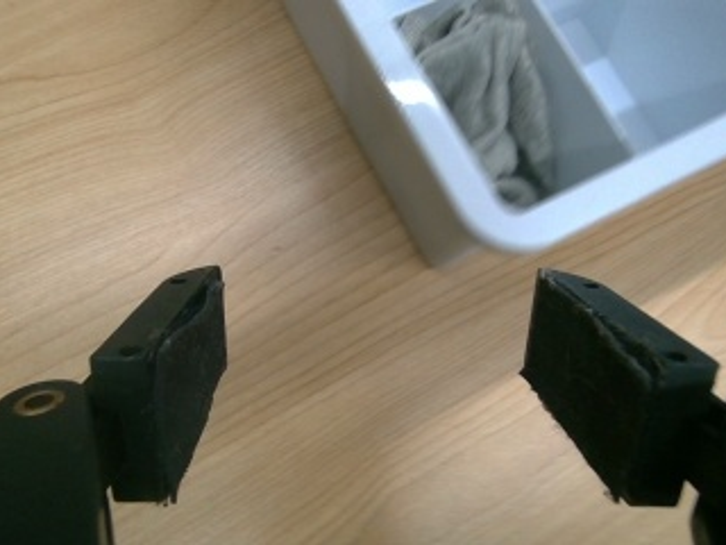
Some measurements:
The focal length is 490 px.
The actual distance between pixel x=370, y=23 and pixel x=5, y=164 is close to 15.6 cm.
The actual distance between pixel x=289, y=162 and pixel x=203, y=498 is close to 13.0 cm.
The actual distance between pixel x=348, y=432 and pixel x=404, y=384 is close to 2.7 cm.
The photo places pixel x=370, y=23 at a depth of 12.3 cm.
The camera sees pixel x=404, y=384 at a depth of 18.3 cm.
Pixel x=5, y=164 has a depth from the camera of 18.3 cm.
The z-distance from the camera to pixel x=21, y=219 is 18.0 cm.
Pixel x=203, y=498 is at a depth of 16.8 cm.
